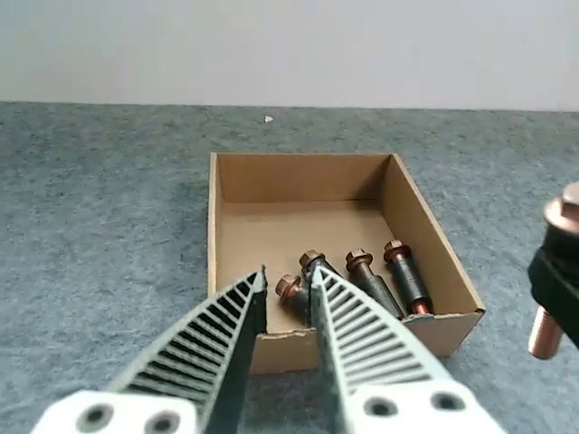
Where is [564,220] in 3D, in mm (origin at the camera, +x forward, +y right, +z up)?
(123, 83, -1)

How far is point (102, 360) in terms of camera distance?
0.238m

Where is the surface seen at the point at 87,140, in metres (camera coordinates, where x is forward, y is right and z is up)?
(0.394, -0.194, 0.072)

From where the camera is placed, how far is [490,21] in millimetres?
439

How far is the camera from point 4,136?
38.7cm

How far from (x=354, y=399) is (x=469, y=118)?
48.8cm

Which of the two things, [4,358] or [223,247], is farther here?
[223,247]

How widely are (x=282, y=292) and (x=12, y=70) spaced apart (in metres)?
0.369

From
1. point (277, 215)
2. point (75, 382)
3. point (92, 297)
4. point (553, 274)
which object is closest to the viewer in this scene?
point (553, 274)

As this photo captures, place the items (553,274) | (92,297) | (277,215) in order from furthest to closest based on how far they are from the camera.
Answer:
(277,215) → (92,297) → (553,274)

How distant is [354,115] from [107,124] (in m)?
0.269

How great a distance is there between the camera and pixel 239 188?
12.91 inches

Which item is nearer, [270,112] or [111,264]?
[111,264]

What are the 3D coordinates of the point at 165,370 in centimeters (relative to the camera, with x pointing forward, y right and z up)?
(8.7, -2.6, -3.3)

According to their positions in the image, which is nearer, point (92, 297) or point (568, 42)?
point (92, 297)

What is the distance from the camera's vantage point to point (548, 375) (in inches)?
10.01

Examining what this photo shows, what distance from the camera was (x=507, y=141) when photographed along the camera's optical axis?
46.1 centimetres

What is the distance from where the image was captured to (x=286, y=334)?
0.690ft

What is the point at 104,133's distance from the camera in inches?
15.95

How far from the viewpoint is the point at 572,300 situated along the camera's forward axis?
115 mm

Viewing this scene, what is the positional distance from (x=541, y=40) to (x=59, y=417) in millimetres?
560

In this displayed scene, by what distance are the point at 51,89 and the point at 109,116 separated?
0.068 meters

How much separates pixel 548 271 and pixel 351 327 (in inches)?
2.72
